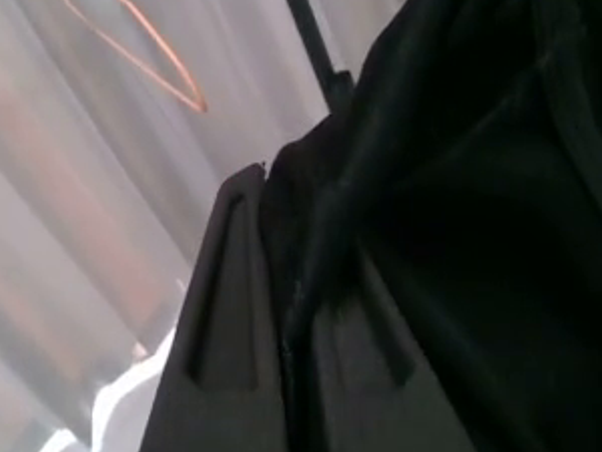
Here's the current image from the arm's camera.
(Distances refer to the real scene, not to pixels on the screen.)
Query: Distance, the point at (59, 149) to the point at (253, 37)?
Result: 0.51 meters.
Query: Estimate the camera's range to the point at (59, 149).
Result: 1.22 meters.
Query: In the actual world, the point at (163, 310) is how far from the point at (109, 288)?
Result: 0.16 meters.
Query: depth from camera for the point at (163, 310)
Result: 1.52 meters.
